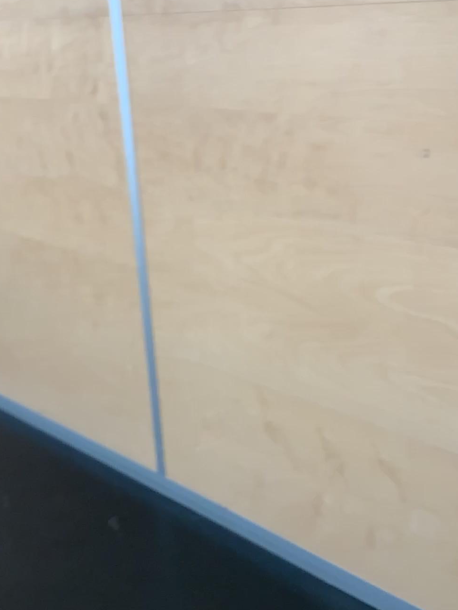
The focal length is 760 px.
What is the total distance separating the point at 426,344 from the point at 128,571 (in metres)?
1.18

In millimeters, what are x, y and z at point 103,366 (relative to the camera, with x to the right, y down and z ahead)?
(-420, 204, 2569)

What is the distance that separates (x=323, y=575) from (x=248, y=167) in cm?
115

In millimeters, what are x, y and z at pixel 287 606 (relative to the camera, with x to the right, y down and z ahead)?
(161, 829, 2117)

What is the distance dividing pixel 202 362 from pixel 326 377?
1.45 feet

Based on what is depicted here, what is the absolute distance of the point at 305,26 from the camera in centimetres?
164

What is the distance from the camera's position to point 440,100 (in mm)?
1495

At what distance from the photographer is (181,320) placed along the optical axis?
2229 millimetres

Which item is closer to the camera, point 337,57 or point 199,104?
point 337,57

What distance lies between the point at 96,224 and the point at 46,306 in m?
0.46

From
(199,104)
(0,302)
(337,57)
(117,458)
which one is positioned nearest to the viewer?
(337,57)

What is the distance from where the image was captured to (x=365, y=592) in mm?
2076

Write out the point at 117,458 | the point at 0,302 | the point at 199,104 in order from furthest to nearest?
the point at 0,302 → the point at 117,458 → the point at 199,104

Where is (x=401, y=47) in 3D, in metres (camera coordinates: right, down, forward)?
(0.35, -0.52, 1.51)

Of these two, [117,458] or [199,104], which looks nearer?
[199,104]

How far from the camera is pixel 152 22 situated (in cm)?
193

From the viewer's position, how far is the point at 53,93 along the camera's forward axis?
2.29 metres

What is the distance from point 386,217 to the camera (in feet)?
5.47

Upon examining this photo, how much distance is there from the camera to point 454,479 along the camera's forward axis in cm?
176

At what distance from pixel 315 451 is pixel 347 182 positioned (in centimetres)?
74

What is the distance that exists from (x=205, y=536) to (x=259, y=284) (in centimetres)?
90

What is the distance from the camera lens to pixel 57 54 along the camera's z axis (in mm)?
2214
